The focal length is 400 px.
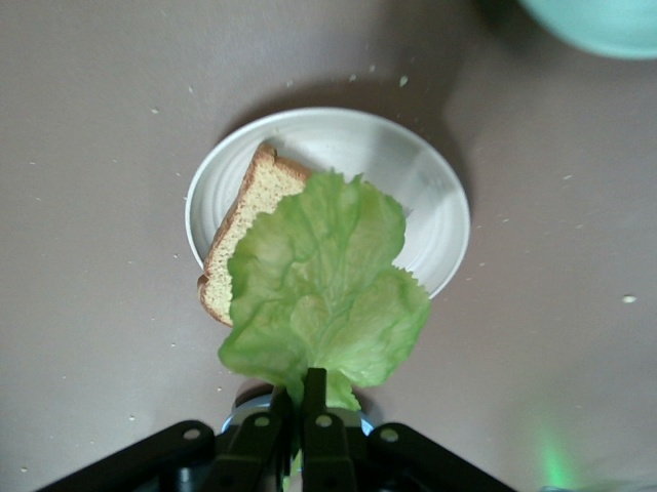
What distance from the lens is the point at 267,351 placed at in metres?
0.162

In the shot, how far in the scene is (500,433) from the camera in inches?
20.64

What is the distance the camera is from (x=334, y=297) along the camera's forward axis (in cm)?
16.3

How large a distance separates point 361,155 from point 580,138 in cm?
14.0

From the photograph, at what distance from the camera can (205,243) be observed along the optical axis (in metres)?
0.301

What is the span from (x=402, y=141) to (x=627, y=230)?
0.646 ft

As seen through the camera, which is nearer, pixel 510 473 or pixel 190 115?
pixel 190 115

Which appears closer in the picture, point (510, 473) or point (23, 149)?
point (23, 149)

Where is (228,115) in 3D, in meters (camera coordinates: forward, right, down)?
(0.254, -0.066, -0.085)

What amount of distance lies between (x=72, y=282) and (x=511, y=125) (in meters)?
0.391

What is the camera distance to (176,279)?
1.177 feet

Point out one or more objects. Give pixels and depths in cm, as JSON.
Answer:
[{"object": "ruffled green lettuce leaf", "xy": [323, 297], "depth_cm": 16.3}]

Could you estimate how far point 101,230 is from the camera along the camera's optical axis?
12.78 inches

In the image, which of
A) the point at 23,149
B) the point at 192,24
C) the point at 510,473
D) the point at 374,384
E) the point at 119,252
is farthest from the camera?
the point at 510,473

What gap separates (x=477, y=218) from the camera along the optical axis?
298 millimetres

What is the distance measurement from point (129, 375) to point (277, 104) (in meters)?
0.394

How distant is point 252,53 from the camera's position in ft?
0.751

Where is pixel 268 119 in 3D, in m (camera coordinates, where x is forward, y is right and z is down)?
(0.226, -0.036, -0.073)
